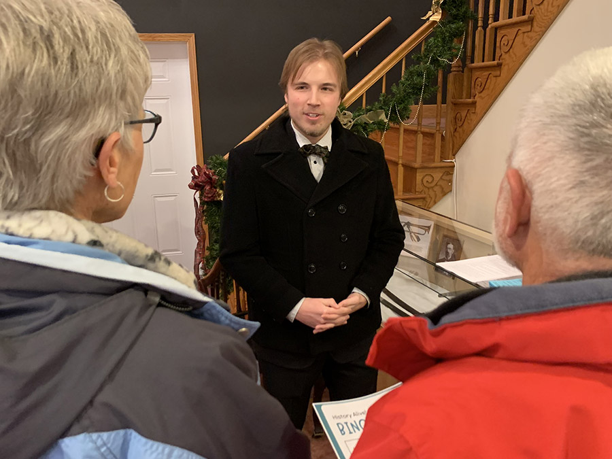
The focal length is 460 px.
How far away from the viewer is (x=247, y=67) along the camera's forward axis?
438cm

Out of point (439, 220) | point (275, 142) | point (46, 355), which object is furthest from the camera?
point (439, 220)

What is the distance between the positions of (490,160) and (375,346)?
284 centimetres

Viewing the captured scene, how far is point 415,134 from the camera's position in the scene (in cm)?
393

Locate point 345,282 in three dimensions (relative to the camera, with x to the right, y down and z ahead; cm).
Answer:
(14, 18, 158)

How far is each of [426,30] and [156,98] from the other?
250 cm

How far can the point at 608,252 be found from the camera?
570 millimetres

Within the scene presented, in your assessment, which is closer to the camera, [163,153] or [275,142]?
[275,142]

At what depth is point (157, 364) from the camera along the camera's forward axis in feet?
1.81

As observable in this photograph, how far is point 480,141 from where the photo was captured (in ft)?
11.0

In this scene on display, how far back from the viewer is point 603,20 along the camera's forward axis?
2297 mm

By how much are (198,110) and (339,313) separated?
11.0 feet

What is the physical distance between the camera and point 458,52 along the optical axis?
132 inches

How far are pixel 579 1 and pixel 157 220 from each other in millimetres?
3766

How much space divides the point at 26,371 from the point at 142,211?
423cm

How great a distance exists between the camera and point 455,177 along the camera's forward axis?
362 cm

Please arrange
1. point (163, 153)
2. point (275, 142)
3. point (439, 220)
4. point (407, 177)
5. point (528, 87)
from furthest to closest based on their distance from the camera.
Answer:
point (163, 153) → point (407, 177) → point (528, 87) → point (439, 220) → point (275, 142)

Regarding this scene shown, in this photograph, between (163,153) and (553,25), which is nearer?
(553,25)

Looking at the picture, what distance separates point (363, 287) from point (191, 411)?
1.06m

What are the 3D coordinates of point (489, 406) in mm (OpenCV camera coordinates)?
(213, 205, 534)

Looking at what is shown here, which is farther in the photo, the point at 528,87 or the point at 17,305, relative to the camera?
the point at 528,87

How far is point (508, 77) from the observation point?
303 cm

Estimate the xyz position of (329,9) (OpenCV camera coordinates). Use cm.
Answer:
(23, -213, 446)
